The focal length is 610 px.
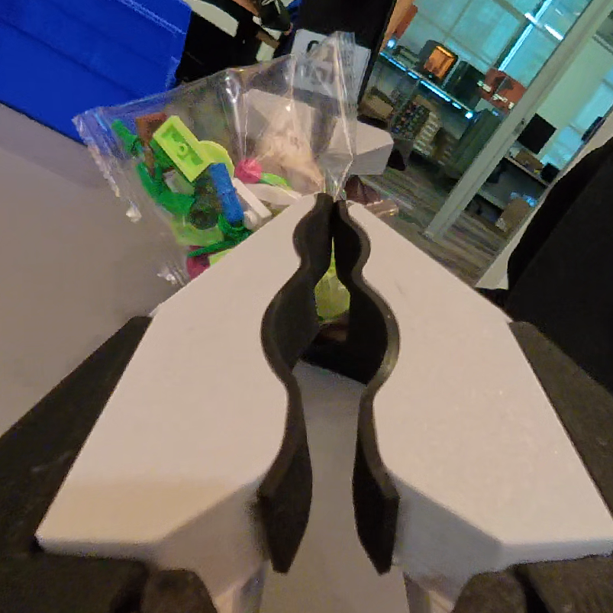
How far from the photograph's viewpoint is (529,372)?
0.085 meters

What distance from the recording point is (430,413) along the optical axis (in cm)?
8.0

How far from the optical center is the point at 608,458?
0.073m

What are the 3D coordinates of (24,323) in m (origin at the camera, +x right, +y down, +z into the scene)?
(-0.114, 0.005, 0.259)

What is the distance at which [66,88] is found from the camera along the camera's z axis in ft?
1.356

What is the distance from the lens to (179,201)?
0.536 ft

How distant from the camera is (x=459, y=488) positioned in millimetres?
71

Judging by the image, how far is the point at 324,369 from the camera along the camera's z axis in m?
0.370

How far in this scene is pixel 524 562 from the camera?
0.210 feet

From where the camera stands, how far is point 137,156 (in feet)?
0.529
